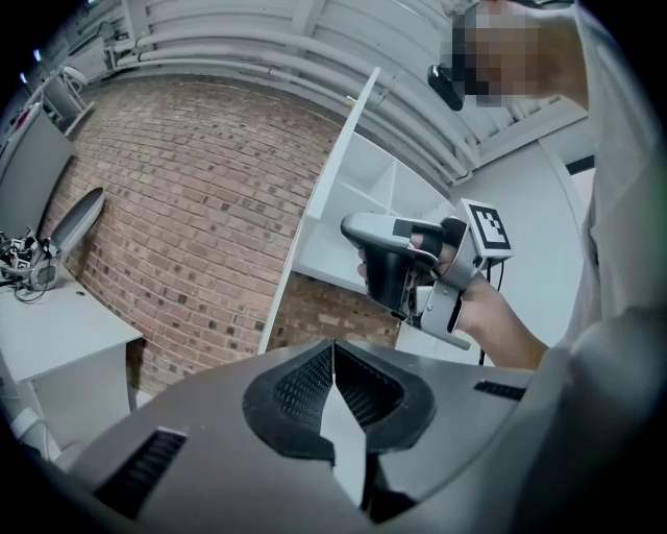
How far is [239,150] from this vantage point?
27.45 inches

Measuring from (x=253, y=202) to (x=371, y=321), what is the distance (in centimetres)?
91.0

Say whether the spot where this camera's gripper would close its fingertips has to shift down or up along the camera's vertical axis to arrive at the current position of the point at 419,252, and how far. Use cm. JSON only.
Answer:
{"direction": "up", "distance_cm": 6.5}

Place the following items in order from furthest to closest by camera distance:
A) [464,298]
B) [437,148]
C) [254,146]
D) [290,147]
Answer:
[437,148], [290,147], [254,146], [464,298]

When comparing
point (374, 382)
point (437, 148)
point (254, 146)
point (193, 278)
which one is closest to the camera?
point (374, 382)

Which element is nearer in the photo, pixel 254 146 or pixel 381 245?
pixel 381 245

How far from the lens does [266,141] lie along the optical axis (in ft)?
2.497

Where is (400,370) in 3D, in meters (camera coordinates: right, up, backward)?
(0.033, -0.051, -0.064)

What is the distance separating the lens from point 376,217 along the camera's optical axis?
6.09 inches

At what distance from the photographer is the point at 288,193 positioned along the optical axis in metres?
0.783

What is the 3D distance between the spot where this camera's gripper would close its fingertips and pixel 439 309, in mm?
96

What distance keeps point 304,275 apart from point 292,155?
2.334 feet

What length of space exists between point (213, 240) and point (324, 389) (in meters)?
0.789

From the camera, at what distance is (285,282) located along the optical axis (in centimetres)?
43.1

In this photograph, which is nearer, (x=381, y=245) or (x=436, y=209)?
(x=381, y=245)

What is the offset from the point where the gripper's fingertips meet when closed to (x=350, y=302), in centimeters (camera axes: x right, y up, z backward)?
(9.1, -15.6, -72.7)

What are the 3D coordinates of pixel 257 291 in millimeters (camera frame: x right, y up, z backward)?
(-343, -125, -680)

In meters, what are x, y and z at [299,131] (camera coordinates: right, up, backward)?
(-0.217, 0.877, -0.849)

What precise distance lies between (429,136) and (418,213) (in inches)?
26.81

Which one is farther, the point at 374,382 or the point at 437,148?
the point at 437,148

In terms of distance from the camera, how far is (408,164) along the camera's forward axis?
1.222 metres

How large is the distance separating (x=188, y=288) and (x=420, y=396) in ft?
2.821

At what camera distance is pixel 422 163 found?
1.269 m

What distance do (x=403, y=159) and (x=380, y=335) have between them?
147.7 cm

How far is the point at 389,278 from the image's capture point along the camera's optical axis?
181 millimetres

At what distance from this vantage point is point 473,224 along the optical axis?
12.0cm

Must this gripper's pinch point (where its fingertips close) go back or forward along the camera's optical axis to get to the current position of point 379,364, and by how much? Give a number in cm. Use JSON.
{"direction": "back", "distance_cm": 3.8}
